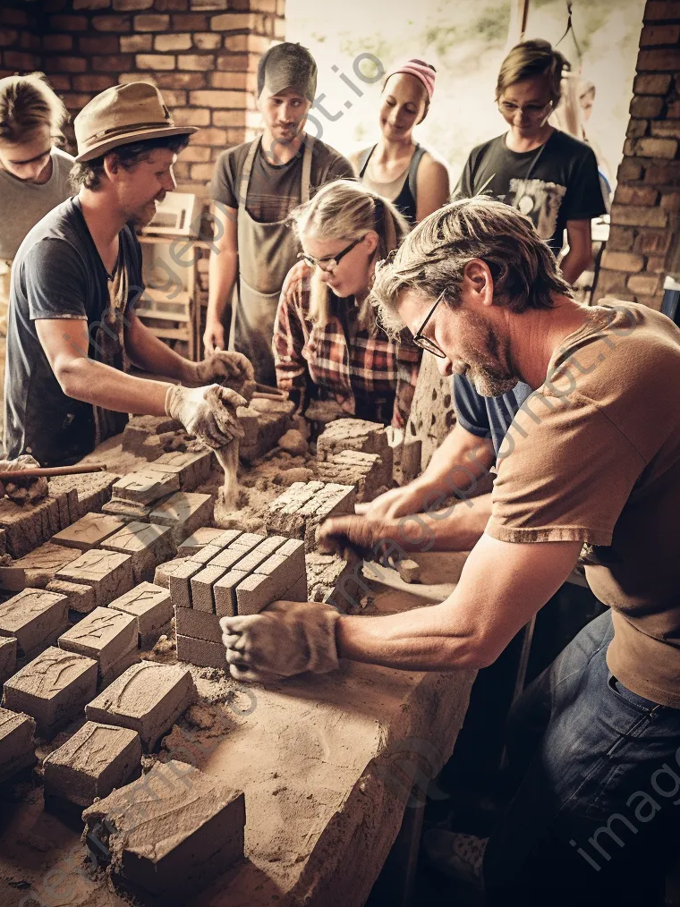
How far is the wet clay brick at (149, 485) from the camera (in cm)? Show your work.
Edges: (113, 485), (179, 489)
Real size ≈ 27.3 cm
Size in pixels = √((179 - 113)² + (489 - 485)²) = 66 px
Focal length ≈ 760 px
Distance = focal length × real size / size in pixels = 760 × 27.3 / 66 = 314.4 cm
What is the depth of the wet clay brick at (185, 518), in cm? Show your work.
Edges: (149, 520), (213, 500)
Real size ≈ 26.8 cm
Size in pixels = √((213 - 149)² + (520 - 500)²) = 67 px
Distance = focal length × real size / size in pixels = 760 × 26.8 / 67 = 304.0 cm
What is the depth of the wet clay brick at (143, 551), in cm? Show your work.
Edges: (100, 545), (174, 549)
Real size ≈ 27.6 cm
Size in pixels = √((174 - 100)² + (549 - 545)²) = 74 px
Distance = focal length × real size / size in pixels = 760 × 27.6 / 74 = 283.5 cm
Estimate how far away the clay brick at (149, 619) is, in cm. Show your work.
Edges: (134, 587), (169, 632)
Real size ≈ 18.8 cm
Size in pixels = √((169 - 134)² + (632 - 587)²) = 57 px
Distance = focal length × real size / size in pixels = 760 × 18.8 / 57 = 250.7 cm
